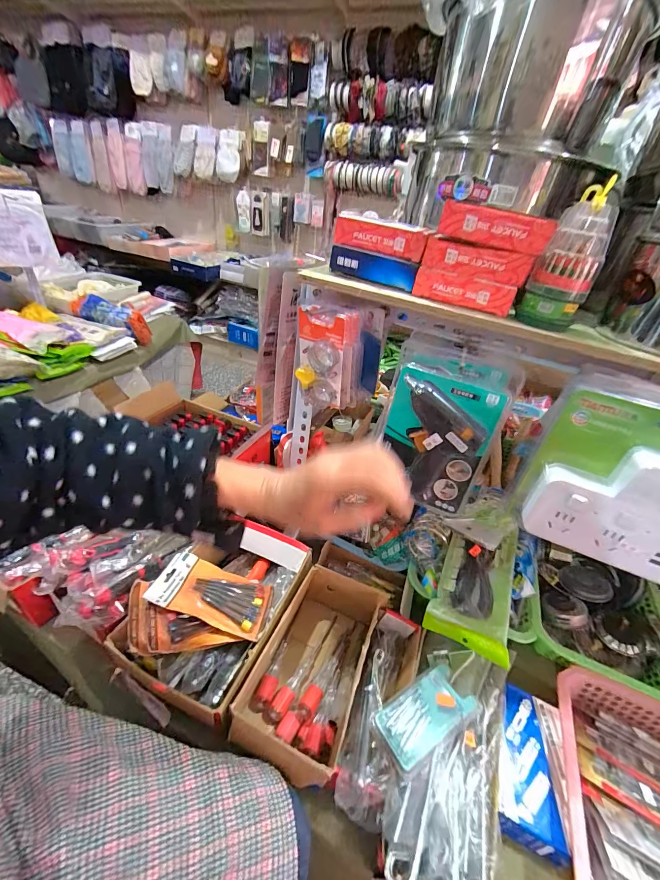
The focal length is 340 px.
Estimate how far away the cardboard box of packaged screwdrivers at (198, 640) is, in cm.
52.5
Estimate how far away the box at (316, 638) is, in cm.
50.4
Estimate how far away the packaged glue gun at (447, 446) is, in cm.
40.8
